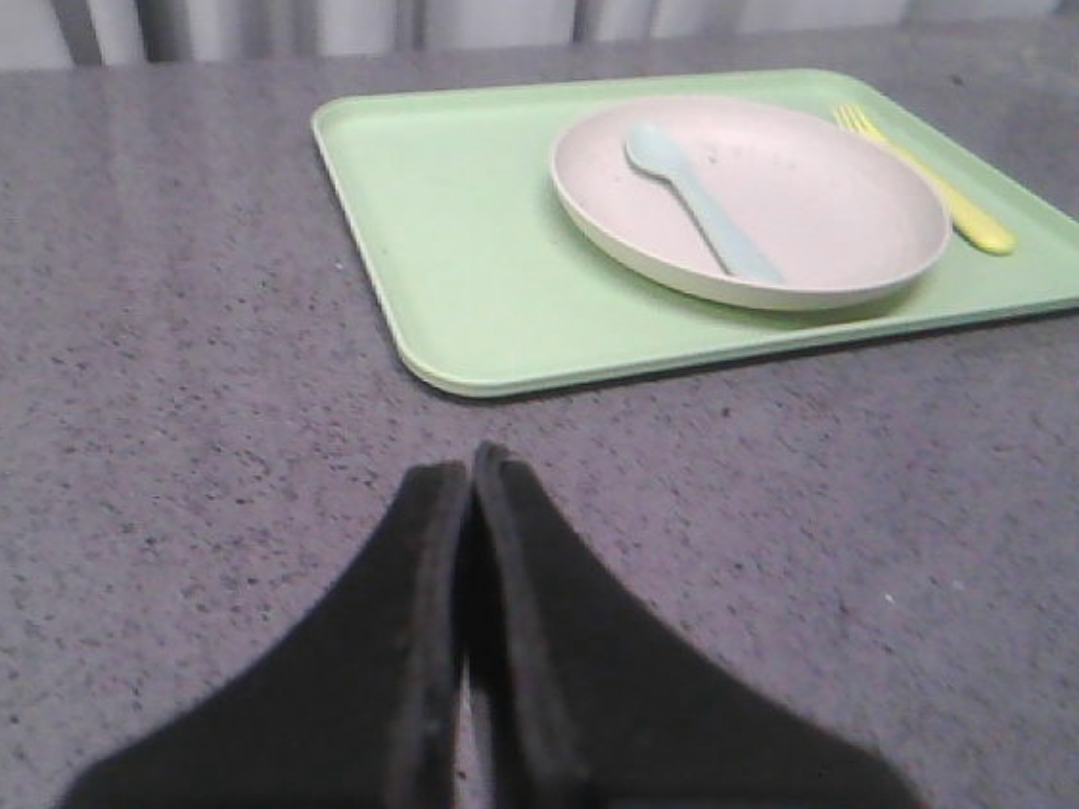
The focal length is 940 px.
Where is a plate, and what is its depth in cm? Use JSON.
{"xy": [842, 215], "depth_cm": 50.6}
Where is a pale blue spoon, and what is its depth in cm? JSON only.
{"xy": [654, 156], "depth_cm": 53.5}
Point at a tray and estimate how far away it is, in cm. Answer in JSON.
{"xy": [501, 305], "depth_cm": 43.0}
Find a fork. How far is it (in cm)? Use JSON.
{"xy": [984, 232], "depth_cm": 49.8}
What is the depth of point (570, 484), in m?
0.35
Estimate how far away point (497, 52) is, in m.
0.68
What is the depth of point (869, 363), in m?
0.41
